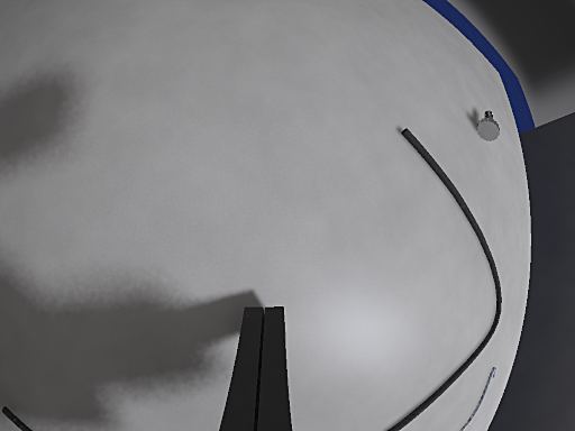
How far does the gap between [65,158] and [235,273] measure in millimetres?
96

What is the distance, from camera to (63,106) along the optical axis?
0.251ft

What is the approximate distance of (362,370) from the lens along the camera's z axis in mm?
106

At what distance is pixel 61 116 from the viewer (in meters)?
0.076

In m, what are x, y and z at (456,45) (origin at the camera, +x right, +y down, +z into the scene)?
(0.223, -0.225, 0.211)

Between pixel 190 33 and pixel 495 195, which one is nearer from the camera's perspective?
pixel 190 33

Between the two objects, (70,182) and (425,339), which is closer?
(70,182)

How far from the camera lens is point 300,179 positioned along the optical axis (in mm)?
109

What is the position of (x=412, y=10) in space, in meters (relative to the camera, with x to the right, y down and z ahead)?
(0.149, -0.244, 0.189)

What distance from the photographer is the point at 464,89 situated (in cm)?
18.5

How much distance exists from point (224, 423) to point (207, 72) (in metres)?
0.139

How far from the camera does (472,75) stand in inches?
8.06

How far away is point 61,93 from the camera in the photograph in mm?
76

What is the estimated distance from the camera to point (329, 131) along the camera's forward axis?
0.388 ft

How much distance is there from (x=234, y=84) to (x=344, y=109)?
0.199ft

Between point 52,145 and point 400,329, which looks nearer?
point 52,145

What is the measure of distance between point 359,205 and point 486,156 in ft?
0.579
